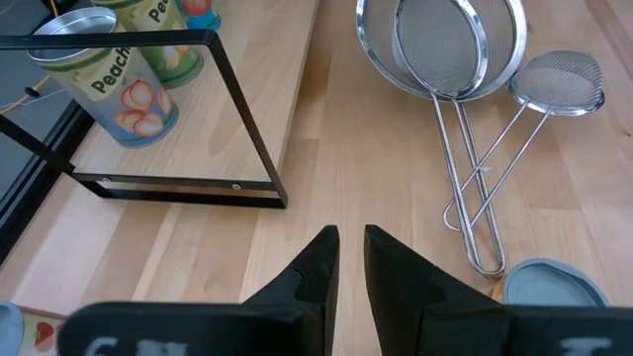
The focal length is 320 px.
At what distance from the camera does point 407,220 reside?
283 mm

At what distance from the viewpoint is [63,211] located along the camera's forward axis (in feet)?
1.08

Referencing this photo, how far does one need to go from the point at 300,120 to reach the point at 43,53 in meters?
0.22

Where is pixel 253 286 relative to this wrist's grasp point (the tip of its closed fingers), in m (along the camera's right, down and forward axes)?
(-0.065, 0.068, 0.156)

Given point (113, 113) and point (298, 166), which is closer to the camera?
point (113, 113)

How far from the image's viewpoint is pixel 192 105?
32.9 centimetres

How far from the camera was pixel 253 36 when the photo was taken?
38.0 cm

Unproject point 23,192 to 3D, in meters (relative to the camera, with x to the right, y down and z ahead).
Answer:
(-0.306, 0.011, 0.327)

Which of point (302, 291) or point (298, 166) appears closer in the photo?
point (302, 291)

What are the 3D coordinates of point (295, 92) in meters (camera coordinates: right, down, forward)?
(-0.024, -0.090, 0.322)

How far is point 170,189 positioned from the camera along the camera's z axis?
1.017ft

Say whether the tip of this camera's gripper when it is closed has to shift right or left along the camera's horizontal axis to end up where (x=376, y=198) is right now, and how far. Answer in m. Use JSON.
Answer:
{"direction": "right", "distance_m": 0.043}

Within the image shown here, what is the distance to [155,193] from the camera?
31.9cm

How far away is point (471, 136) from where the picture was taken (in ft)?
1.01

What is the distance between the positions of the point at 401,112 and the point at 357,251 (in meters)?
0.17

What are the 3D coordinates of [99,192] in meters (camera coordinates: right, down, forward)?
(-0.226, 0.011, 0.326)

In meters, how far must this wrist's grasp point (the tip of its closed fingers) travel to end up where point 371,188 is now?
0.20

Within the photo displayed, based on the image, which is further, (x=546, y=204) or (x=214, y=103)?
(x=214, y=103)

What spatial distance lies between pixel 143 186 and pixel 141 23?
0.15 metres

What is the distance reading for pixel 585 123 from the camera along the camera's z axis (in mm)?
318

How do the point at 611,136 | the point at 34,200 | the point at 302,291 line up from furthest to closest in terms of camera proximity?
the point at 34,200 → the point at 611,136 → the point at 302,291

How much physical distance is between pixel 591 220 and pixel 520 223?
0.06m

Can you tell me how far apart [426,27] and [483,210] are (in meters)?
0.19

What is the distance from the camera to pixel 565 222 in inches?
10.48

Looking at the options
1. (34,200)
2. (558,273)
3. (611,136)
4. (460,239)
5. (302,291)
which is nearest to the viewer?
(302,291)

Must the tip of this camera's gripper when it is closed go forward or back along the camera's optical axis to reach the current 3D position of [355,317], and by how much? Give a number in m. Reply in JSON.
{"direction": "forward", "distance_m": 0.135}

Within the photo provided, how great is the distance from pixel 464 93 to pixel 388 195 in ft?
0.43
